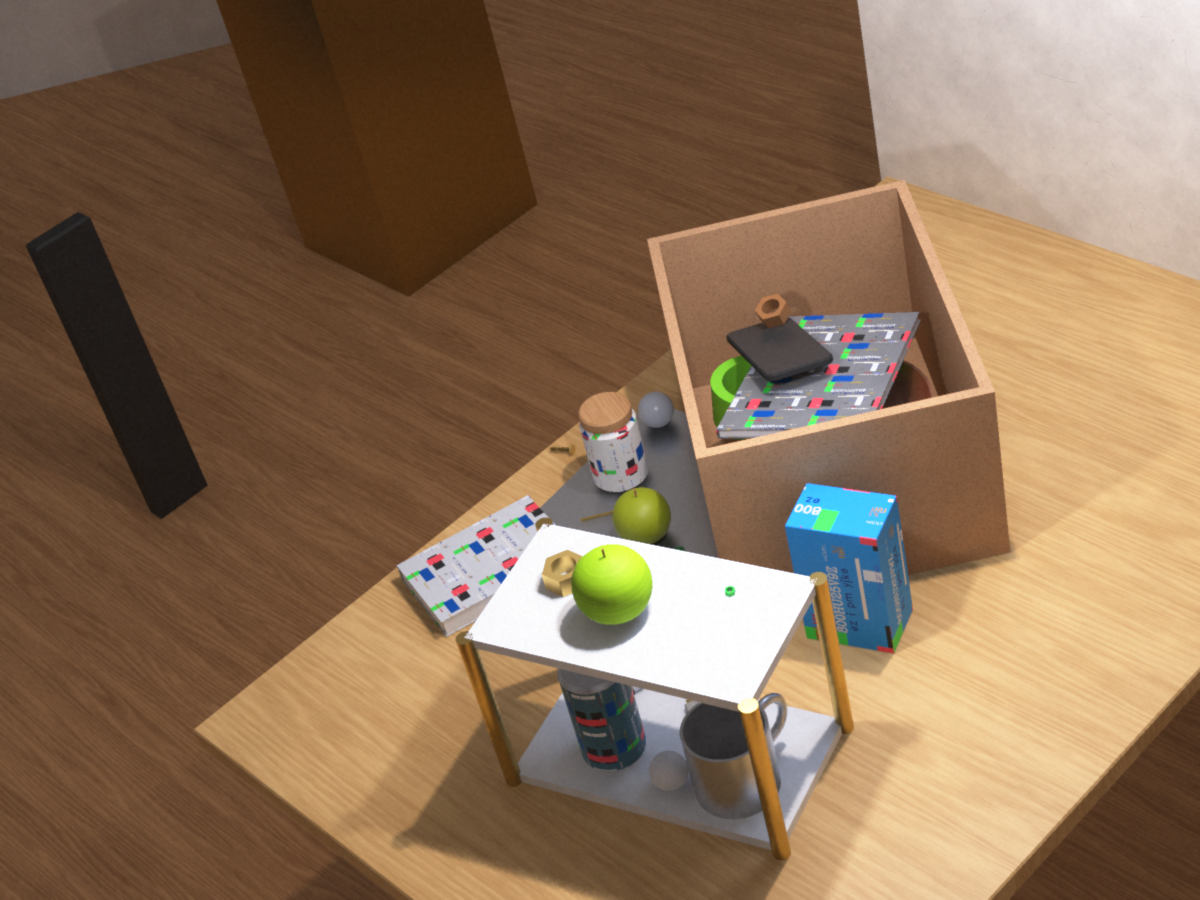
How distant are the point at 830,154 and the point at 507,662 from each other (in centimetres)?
209.4

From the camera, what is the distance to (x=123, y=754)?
308.8 centimetres

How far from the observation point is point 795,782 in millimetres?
1904

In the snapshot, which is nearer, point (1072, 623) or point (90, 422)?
point (1072, 623)

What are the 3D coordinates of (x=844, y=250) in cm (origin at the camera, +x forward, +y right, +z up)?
(230.1, 28.3, 23.1)

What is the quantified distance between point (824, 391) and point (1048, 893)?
33.61 inches

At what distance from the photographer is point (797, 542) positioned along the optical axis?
1966 millimetres

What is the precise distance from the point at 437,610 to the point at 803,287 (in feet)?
1.887

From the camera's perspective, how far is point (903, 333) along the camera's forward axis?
7.090ft

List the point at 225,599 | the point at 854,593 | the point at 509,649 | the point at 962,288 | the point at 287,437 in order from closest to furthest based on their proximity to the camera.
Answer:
1. the point at 509,649
2. the point at 854,593
3. the point at 962,288
4. the point at 225,599
5. the point at 287,437

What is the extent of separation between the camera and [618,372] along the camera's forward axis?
356.9 centimetres

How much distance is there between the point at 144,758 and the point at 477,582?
1101mm

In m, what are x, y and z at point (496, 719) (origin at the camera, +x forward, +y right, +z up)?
(1.926, -0.100, -0.261)

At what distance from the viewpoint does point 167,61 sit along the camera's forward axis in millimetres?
4879

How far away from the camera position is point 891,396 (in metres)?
2.216

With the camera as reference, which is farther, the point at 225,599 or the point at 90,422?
the point at 90,422

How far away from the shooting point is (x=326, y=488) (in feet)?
11.437

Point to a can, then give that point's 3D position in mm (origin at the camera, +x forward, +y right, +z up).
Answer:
(603, 720), at (1908, 3, -259)
